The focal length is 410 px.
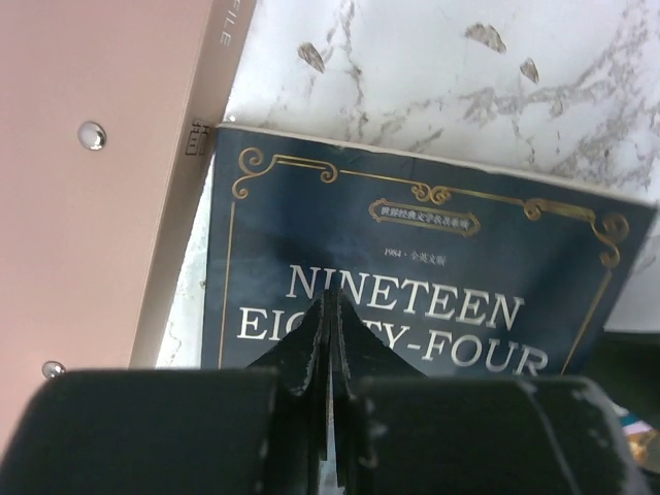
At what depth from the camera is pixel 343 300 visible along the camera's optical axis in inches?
5.12

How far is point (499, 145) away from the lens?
15.5 cm

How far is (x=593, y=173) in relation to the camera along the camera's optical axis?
16.4 centimetres

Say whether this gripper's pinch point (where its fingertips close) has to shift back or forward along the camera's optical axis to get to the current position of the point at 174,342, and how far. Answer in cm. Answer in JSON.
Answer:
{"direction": "forward", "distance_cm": 2.1}

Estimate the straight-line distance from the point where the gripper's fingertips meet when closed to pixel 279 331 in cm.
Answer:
2.4

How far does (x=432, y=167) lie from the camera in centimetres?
13.6

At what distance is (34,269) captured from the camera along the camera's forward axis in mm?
134

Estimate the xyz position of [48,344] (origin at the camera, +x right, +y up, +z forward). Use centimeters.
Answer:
(-10.4, -3.5, 14.5)

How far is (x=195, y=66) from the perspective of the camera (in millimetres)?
117

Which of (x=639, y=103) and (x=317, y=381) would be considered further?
(x=639, y=103)

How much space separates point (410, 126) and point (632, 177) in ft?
0.322

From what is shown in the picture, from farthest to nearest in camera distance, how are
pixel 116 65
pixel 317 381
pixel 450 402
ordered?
pixel 116 65 → pixel 317 381 → pixel 450 402

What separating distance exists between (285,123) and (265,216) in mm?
35

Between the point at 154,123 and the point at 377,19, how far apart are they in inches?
3.19

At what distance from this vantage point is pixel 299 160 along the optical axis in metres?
0.132

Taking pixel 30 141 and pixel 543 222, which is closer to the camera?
pixel 30 141

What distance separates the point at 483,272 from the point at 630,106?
0.089 metres

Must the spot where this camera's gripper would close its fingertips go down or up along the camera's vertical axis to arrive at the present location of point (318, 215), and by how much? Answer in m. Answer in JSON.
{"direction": "up", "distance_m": 0.030}

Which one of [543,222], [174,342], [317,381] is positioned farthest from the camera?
[174,342]

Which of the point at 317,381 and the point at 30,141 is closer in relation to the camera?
the point at 317,381

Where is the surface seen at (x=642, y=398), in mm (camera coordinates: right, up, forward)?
(125, -61, 162)

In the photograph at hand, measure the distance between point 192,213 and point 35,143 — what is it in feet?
0.165

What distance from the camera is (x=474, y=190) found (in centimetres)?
13.9

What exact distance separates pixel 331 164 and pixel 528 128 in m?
0.080

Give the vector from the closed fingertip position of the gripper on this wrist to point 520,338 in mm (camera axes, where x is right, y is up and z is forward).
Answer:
(74, -17, 8)

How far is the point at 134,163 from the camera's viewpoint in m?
0.123

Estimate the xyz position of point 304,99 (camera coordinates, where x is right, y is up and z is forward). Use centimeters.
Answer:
(-1.1, 5.3, 14.2)
